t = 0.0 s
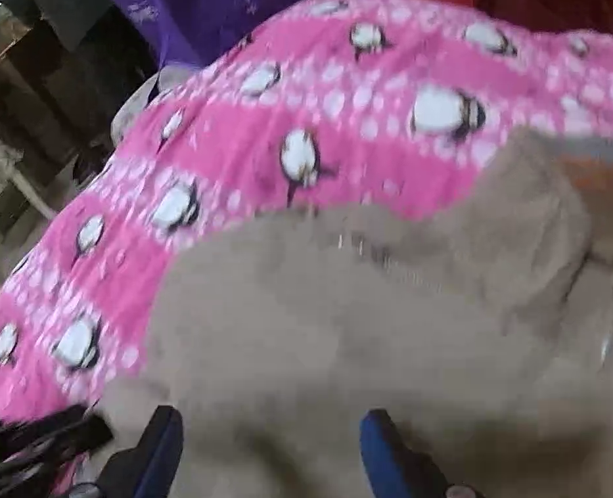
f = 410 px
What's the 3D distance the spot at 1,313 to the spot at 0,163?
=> 56 in
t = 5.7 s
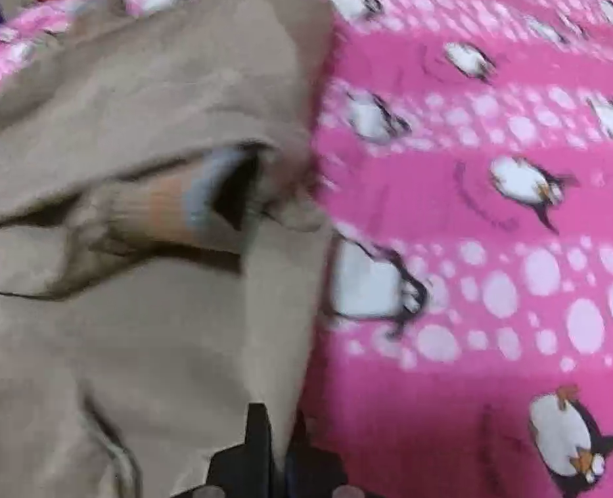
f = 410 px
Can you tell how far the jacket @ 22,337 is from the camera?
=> 6 in
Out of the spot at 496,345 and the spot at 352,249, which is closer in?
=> The spot at 496,345
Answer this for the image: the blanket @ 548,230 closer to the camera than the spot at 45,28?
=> Yep
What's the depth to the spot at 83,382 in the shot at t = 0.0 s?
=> 10 in
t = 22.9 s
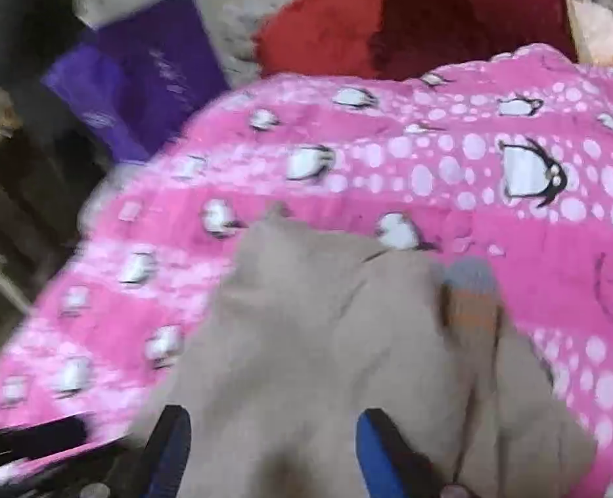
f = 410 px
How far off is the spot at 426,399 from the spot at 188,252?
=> 12 in
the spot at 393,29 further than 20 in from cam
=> Yep
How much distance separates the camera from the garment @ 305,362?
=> 7 in
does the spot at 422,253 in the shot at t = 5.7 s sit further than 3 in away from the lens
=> Yep
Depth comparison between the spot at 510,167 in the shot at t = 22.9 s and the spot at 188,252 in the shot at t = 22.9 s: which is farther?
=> The spot at 188,252 in the shot at t = 22.9 s
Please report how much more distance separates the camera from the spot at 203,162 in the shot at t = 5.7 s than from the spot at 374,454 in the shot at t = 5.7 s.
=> 1 in
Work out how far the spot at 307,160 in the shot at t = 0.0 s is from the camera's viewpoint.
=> 11 in
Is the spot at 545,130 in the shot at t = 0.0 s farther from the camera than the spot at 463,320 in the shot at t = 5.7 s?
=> Yep
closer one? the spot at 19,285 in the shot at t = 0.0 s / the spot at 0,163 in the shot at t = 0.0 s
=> The spot at 19,285 in the shot at t = 0.0 s
